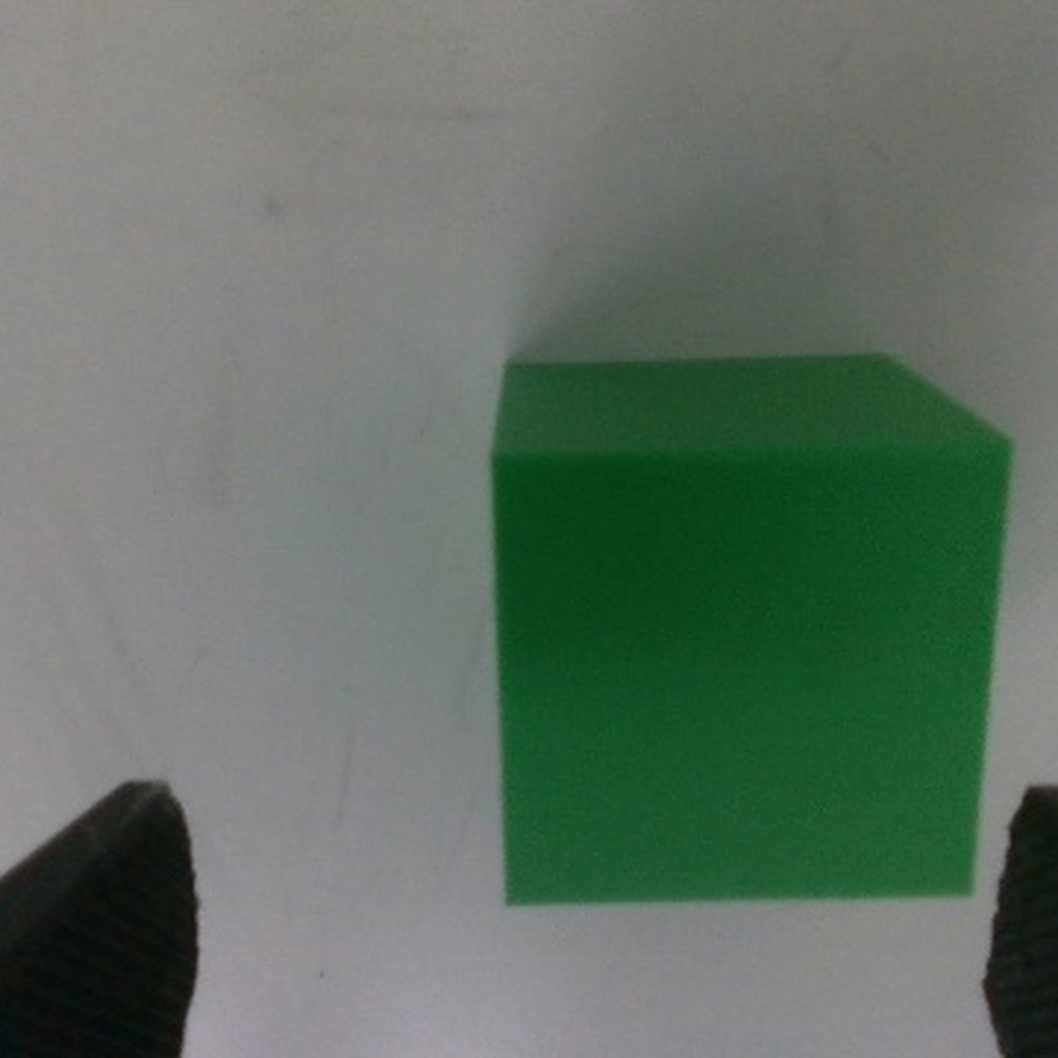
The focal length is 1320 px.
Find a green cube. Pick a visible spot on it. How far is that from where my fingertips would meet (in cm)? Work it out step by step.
Where the fingertips would meet: pixel (585, 894), depth ~ 11.9 cm
Green cube: pixel (742, 630), depth ~ 13.1 cm
Forward = object depth - fingertip depth = 13.1 - 11.9 = 1.2 cm
Right of the fingertips ~ 1.6 cm
Down from the fingertips ~ -2.3 cm
Straight-line distance = sqrt(forward**2 + right**2 + down**2) = sqrt(1.2**2 + 1.6**2 + (-2.3)**2) = 3.0 cm
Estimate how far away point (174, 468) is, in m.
0.173
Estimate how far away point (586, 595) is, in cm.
13.0
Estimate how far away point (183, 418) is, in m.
0.170
